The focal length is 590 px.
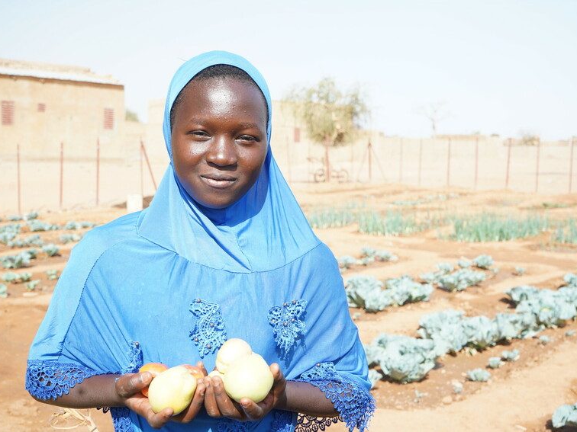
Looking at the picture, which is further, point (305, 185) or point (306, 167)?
point (306, 167)

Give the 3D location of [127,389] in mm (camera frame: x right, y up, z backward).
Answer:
(-414, -446, -1512)

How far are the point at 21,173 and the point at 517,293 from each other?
22508 millimetres

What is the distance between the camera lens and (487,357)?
18.6 feet

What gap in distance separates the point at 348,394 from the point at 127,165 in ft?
96.1

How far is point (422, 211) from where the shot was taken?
16.2 m

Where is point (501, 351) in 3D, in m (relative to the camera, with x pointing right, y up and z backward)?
(2.09, -1.34, -5.79)

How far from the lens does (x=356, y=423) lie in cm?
182

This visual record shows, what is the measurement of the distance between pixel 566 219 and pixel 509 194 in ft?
21.3

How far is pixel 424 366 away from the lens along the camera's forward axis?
4.99 metres

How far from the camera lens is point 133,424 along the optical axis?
67.1 inches

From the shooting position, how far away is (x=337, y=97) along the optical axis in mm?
28275

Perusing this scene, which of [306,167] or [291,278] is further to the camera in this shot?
[306,167]

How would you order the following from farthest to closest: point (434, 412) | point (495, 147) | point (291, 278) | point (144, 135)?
point (495, 147) > point (144, 135) > point (434, 412) > point (291, 278)

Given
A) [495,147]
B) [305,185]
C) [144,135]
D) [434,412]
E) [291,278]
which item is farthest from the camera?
[495,147]

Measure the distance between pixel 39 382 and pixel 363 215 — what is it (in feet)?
37.6

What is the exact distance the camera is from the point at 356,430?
13.3ft

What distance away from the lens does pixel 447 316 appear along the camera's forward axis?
600cm

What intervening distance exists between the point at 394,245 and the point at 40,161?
21116mm

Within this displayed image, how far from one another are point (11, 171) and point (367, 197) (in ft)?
49.6

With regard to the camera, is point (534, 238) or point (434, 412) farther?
point (534, 238)

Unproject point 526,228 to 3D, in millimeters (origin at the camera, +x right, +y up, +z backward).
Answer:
(4752, -259, -11761)

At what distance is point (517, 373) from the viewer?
5.14 m
